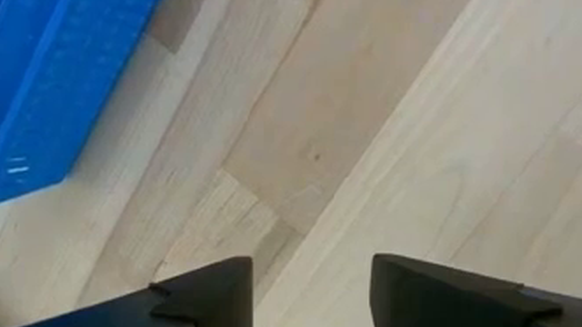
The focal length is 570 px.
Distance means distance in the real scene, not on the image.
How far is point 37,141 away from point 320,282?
0.13m

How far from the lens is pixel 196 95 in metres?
0.25

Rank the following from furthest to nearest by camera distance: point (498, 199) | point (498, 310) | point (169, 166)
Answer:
point (169, 166) > point (498, 199) > point (498, 310)

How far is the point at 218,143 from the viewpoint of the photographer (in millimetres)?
242

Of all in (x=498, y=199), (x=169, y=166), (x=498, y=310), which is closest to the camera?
(x=498, y=310)

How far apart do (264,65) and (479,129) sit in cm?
8.7

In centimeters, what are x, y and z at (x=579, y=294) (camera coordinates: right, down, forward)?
(9.2, 4.2, 18.5)

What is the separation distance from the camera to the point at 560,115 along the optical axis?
18.8cm

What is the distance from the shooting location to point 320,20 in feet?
0.73

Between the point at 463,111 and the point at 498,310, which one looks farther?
the point at 463,111

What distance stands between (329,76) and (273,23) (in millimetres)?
33

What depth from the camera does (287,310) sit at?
0.748 feet

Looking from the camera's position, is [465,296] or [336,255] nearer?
[465,296]

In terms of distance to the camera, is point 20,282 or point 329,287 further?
point 20,282

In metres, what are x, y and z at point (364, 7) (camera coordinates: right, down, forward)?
(0.027, -0.057, 0.215)

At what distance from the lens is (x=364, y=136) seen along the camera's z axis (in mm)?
215

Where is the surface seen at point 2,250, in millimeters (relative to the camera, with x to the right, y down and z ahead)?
(-158, 48, 299)

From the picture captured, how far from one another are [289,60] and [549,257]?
0.12m

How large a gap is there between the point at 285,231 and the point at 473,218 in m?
0.07

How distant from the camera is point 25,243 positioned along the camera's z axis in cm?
29.2

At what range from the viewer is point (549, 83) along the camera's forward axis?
0.19m

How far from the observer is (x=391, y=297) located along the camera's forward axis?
3.77 inches

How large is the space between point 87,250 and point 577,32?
0.23 meters
